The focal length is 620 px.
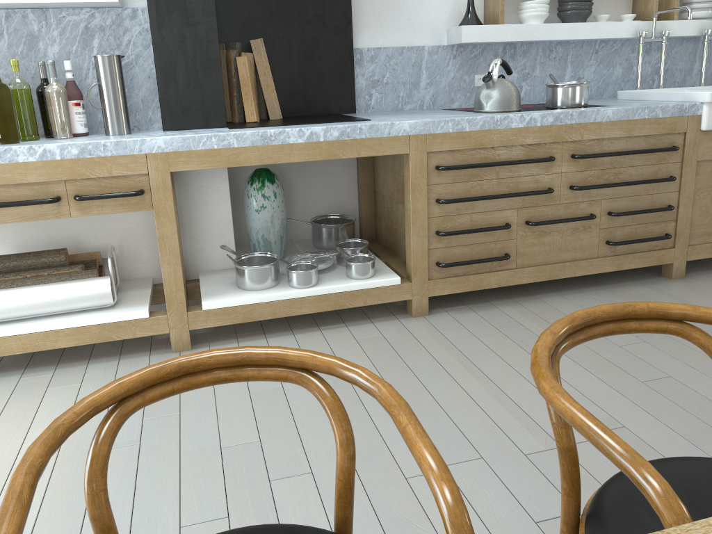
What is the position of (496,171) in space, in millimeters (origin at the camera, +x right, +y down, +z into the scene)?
(683, -376, 3005)

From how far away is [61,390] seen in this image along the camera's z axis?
2484mm

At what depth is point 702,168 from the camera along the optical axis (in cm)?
333

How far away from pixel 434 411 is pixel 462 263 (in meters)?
0.99

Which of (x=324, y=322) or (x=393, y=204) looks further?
(x=393, y=204)

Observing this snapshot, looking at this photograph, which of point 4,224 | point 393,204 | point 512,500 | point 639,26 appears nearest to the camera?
point 512,500

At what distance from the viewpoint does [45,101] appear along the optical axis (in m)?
2.68

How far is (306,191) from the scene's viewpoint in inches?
147

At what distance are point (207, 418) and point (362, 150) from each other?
4.35ft

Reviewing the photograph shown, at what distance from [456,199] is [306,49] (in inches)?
49.9

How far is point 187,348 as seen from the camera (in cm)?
280

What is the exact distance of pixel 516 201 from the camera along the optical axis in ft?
10.1

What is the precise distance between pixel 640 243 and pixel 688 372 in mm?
1094

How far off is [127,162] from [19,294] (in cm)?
72

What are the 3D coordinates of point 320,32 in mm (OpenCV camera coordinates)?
(-200, -1208, 3445)

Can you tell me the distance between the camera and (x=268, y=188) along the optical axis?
10.7 ft

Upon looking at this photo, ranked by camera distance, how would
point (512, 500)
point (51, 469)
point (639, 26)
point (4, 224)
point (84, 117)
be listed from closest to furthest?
point (512, 500) → point (51, 469) → point (84, 117) → point (4, 224) → point (639, 26)

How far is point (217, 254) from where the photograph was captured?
3239mm

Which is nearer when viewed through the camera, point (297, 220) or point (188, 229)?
point (188, 229)

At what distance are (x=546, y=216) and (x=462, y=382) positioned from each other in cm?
115

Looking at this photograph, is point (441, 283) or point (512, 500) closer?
point (512, 500)

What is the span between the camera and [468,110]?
10.9 feet

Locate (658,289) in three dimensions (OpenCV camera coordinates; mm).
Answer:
(1624, 220, 3305)
